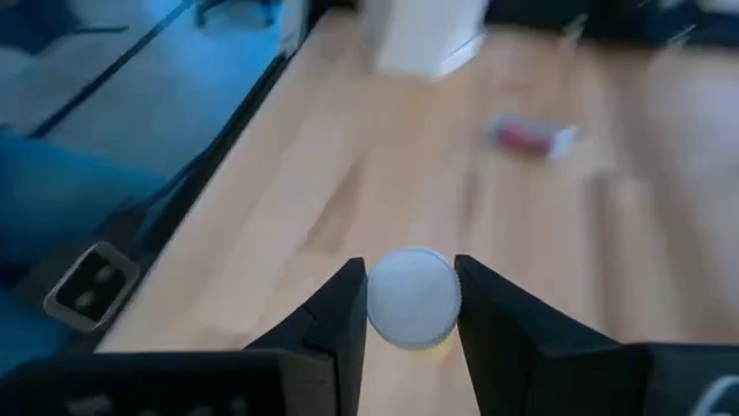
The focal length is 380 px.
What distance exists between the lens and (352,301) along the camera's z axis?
77 millimetres

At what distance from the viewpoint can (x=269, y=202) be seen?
12.04 inches

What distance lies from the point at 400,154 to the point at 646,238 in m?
0.203

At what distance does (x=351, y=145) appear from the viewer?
344mm

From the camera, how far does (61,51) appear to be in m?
1.896

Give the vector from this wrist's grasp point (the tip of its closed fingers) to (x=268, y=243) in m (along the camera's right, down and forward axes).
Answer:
(-0.093, 0.007, 0.174)

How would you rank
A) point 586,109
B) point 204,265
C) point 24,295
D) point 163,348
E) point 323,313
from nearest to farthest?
point 323,313 → point 24,295 → point 163,348 → point 204,265 → point 586,109

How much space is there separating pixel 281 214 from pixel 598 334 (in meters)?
0.262

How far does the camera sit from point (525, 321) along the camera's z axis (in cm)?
6.7

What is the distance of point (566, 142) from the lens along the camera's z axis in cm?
32.4

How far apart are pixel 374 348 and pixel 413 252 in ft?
0.507

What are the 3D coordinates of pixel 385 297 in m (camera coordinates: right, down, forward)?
(0.002, 0.023, 0.096)

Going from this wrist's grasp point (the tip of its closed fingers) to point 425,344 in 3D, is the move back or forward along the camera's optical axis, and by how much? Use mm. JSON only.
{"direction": "back", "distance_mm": 18}

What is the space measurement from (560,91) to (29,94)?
2258 mm

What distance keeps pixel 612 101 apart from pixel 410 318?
1.257 feet

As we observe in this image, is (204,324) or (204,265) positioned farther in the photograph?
(204,265)

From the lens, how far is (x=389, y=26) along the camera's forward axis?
35.5 centimetres

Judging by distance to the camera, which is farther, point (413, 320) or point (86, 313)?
point (86, 313)

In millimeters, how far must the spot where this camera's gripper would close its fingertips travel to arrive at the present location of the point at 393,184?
209

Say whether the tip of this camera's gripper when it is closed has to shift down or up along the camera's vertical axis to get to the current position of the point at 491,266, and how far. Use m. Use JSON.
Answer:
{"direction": "down", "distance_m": 0.023}

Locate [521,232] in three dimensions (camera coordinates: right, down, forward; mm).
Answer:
(110, 18, 284)

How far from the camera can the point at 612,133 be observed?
345 mm

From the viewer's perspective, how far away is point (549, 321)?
0.067 m

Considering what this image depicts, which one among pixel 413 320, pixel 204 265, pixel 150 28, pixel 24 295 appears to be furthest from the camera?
pixel 150 28

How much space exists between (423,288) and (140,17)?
2663 mm

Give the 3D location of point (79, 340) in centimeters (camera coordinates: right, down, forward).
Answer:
(-18.8, 8.3, 23.2)

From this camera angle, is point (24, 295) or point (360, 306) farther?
point (24, 295)
